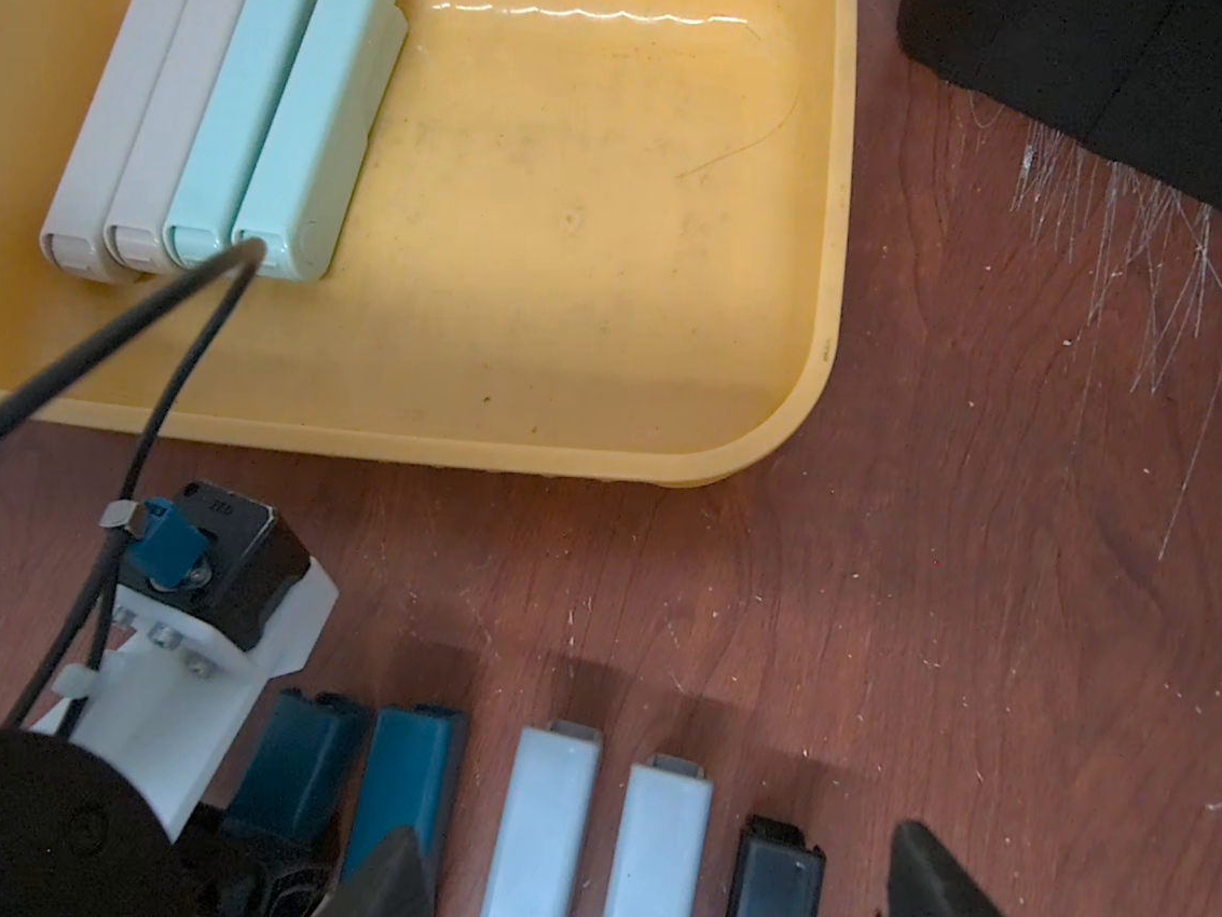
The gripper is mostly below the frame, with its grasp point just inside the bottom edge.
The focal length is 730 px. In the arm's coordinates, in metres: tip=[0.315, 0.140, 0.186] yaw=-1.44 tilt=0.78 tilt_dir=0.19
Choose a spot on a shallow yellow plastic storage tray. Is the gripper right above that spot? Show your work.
Shallow yellow plastic storage tray: at (578, 295)
Spot straight below the gripper: (694, 779)
Offset right in the picture ≈ -0.051 m
Offset up in the picture ≈ 0.178 m
Picture right, in the arm's axes = (cos(yaw), sin(yaw)) = (cos(-1.44), sin(-1.44)) = (0.130, -0.991)
Picture up, in the arm's axes = (-sin(yaw), cos(yaw)) = (0.991, 0.130)
Move = offset right · picture right + offset up · picture up = -0.051 · (0.130, -0.991) + 0.178 · (0.991, 0.130) = (0.170, 0.074) m
Goal = tip + move = (0.315, 0.140) + (0.170, 0.074) = (0.485, 0.214) m
Distance to move = √(0.170² + 0.074²) = 0.185 m
Lined up (within 0.02 m)? 0.185 ≥ 0.02, so no
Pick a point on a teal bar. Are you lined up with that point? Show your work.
Teal bar: at (298, 201)
Spot straight below the gripper: (694, 779)
Offset right in the picture ≈ -0.163 m
Offset up in the picture ≈ 0.203 m
Picture right, in the arm's axes = (cos(yaw), sin(yaw)) = (cos(-1.44), sin(-1.44)) = (0.130, -0.991)
Picture up, in the arm's axes = (-sin(yaw), cos(yaw)) = (0.991, 0.130)
Move = offset right · picture right + offset up · picture up = -0.163 · (0.130, -0.991) + 0.203 · (0.991, 0.130) = (0.180, 0.188) m
Goal = tip + move = (0.315, 0.140) + (0.180, 0.188) = (0.495, 0.328) m
Distance to move = √(0.180² + 0.188²) = 0.260 m
Lined up (within 0.02 m)? 0.260 ≥ 0.02, so no
